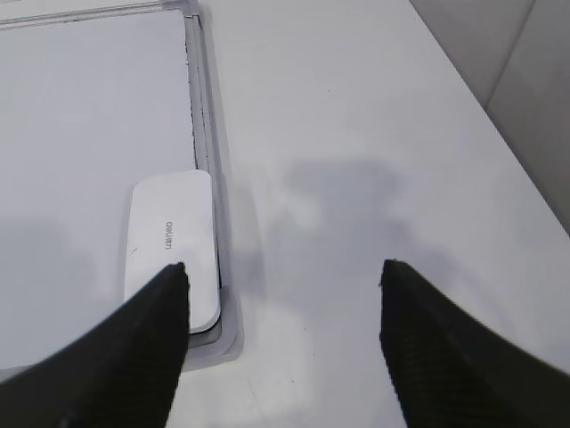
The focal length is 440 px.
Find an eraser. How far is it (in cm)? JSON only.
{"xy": [171, 245], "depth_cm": 30.5}
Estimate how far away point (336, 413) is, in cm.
28.1
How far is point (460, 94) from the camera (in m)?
0.46
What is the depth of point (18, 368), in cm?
29.1
